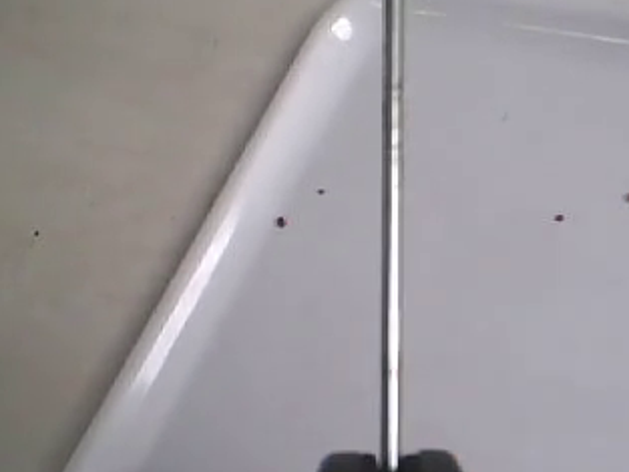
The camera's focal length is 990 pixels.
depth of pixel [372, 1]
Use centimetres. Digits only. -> 33.6
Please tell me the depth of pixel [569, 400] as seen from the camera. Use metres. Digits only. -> 0.245
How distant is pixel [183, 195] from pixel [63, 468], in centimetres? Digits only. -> 9.7
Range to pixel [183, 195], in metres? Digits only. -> 0.342
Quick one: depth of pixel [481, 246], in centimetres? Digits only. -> 27.7
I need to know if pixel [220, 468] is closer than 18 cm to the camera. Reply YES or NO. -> NO
